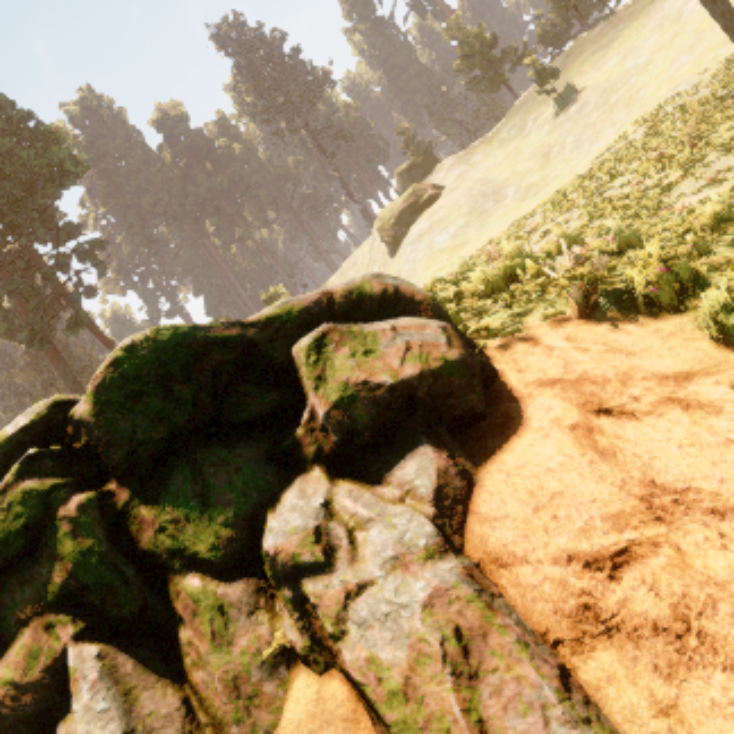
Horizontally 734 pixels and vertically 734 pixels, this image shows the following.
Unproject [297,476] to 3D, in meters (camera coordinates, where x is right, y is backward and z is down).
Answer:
(-0.70, -6.94, 1.06)

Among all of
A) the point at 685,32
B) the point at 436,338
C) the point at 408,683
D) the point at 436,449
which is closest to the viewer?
the point at 408,683

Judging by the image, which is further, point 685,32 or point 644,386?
point 685,32

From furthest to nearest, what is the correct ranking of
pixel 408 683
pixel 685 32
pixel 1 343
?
1. pixel 1 343
2. pixel 685 32
3. pixel 408 683

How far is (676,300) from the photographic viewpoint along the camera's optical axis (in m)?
8.21

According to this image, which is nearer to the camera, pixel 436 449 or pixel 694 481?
pixel 694 481

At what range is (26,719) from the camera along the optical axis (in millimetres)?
6971

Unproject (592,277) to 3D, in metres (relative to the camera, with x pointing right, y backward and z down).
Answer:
(2.64, -9.35, -1.08)

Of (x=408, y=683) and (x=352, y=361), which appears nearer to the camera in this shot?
(x=408, y=683)

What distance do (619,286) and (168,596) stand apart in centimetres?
620

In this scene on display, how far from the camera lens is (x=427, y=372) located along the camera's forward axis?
6895 millimetres

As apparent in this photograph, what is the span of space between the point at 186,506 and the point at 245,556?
0.76m

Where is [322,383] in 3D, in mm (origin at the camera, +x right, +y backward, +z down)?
(-459, -6905, 165)

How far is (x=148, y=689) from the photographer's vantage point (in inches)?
257

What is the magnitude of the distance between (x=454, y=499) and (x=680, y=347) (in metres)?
2.82

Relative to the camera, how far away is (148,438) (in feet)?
23.4

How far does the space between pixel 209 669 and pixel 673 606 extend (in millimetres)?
3809

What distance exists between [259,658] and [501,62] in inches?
2765

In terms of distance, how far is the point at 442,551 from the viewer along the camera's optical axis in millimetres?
5868

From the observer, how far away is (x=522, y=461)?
6658 mm

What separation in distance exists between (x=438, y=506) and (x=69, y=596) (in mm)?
3785

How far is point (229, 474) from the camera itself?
7.03 m

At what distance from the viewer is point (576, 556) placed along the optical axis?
5.84 meters
